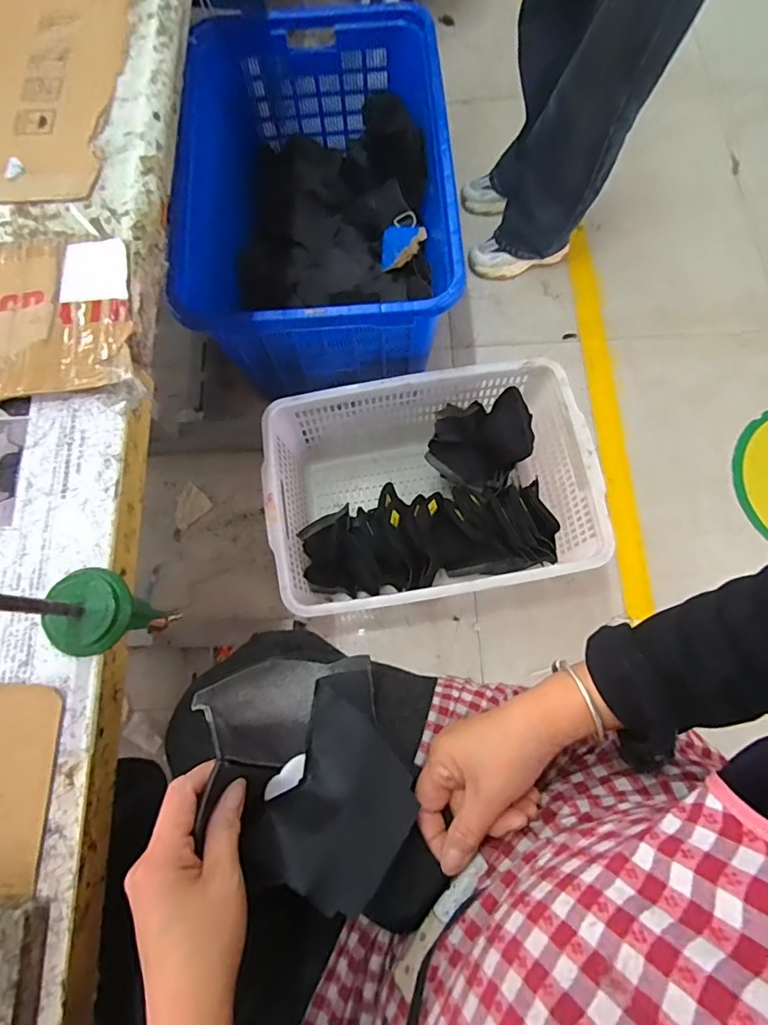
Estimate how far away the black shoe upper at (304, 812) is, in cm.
37.6
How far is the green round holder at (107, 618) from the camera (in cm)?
39.4
